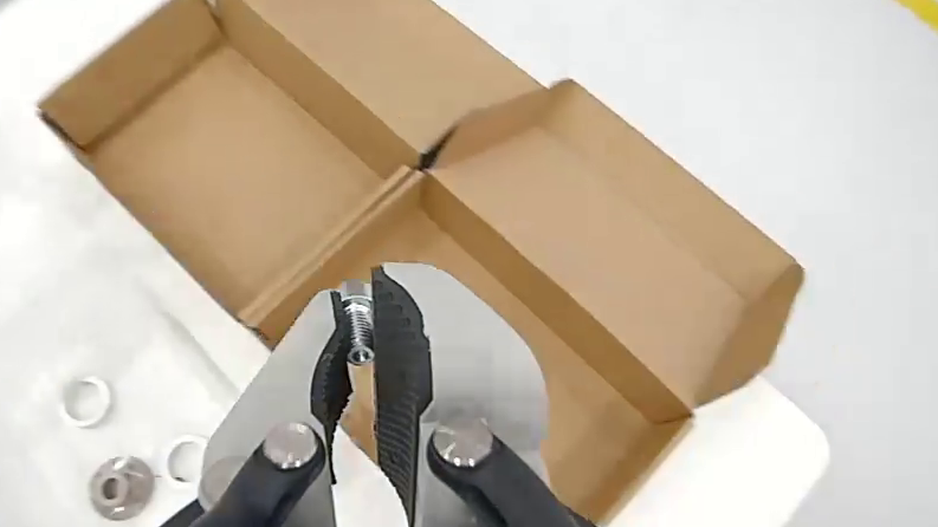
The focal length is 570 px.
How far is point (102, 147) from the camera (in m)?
0.609
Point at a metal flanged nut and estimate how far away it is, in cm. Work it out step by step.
Pixel: (120, 485)
Endpoints: (123, 457), (123, 520)
Apparent size = 520 − 457 = 63 px
Physical size ≈ 5.4 cm
Distance = focal length × physical size ÷ apparent size = 570 × 5.4 ÷ 63 = 48.9 cm
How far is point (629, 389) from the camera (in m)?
0.505
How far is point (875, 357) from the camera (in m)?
1.219
